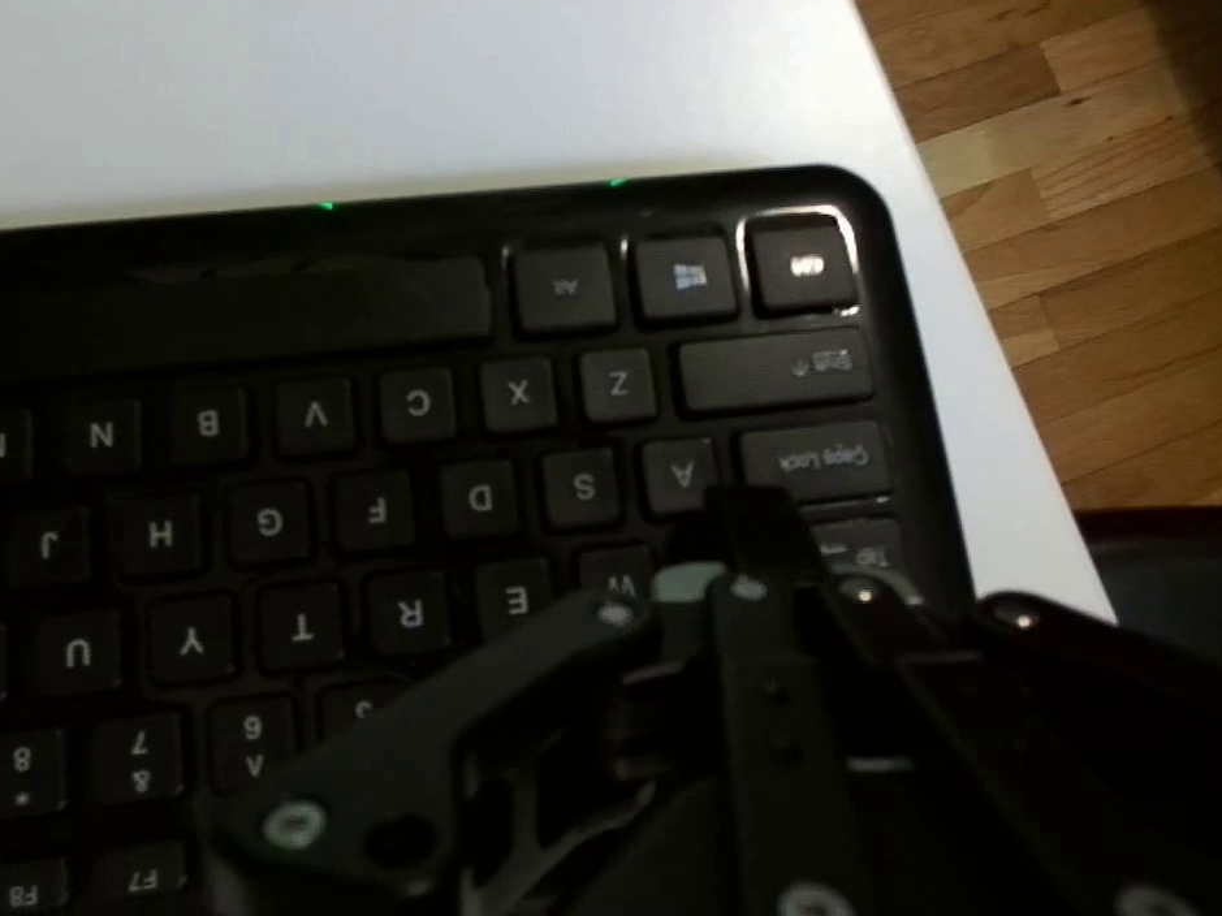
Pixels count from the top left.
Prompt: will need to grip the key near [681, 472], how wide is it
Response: 1.3 centimetres

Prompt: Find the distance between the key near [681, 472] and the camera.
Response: 17.7 centimetres

